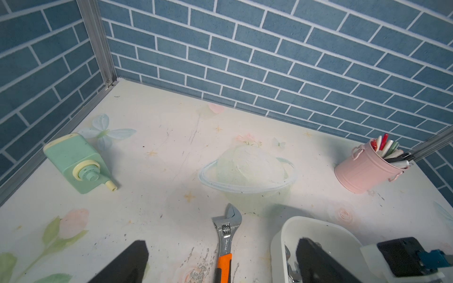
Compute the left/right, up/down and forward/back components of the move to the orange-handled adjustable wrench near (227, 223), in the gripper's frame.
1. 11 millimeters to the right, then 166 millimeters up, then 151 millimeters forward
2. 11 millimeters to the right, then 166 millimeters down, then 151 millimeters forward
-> 2
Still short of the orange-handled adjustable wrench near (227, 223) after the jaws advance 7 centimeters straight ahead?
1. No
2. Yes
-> 2
